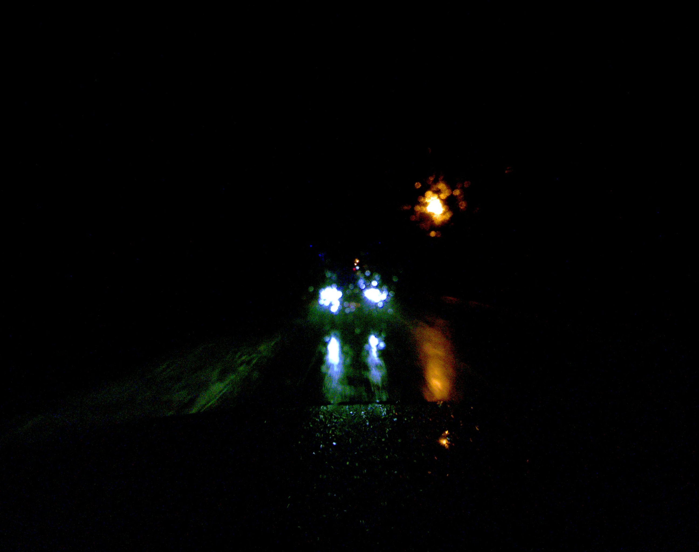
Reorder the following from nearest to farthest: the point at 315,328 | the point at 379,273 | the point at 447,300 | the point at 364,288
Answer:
the point at 315,328 < the point at 364,288 < the point at 447,300 < the point at 379,273

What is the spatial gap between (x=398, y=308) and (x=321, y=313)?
3.68m

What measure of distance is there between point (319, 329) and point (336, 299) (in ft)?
4.16

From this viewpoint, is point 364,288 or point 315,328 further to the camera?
point 364,288

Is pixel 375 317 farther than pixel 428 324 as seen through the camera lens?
Yes

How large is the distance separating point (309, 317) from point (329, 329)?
223 centimetres

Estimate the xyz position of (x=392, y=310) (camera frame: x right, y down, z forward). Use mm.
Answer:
(1861, 1431, 11027)

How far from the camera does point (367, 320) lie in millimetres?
8755

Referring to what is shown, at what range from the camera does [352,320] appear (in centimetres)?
827

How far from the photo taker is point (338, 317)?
966 centimetres

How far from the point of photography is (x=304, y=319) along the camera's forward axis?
30.7 ft

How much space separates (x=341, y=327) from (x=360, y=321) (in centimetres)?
98

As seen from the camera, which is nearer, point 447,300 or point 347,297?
point 347,297

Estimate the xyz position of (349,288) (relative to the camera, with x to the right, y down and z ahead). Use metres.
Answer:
(-0.05, 0.35, 8.49)

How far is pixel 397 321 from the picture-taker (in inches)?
333

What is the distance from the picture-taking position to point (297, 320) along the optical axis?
911cm

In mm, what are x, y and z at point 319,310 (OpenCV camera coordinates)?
(-1491, 1518, 11562)

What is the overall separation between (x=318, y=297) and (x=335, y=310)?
390 inches

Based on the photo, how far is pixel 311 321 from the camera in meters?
8.95

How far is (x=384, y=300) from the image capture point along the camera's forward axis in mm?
15985

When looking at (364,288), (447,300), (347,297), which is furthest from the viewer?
(447,300)

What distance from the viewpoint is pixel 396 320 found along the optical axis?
8.67 m

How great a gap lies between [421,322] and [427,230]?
560 inches
